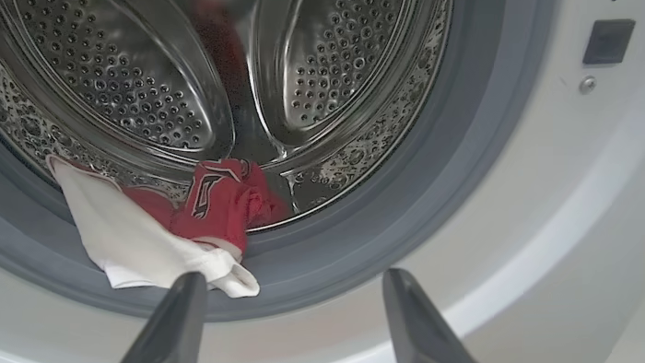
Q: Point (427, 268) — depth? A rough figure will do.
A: 242 mm.
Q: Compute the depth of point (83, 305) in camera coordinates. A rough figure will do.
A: 253 mm.
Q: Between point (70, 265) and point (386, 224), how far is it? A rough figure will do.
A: 176 mm.
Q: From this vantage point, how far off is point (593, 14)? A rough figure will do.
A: 212 mm.
